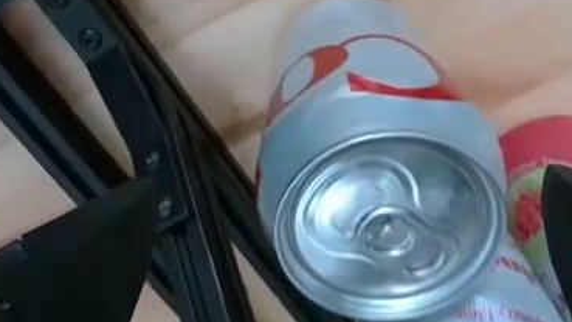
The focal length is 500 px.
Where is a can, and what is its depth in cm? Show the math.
Position in the image: (380, 177)
Opposite edges: (258, 162), (500, 152)
Apparent size = √((500 - 258)² + (162 - 152)²) = 242 px
Real size ≈ 5.9 cm
Distance from the camera = focal length · real size / apparent size = 500 · 5.9 / 242 = 12.2 cm
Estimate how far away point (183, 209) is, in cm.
19.3
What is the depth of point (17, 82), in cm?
21.9
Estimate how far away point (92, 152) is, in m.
0.239
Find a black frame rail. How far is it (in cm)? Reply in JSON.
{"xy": [177, 149], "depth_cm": 20.5}
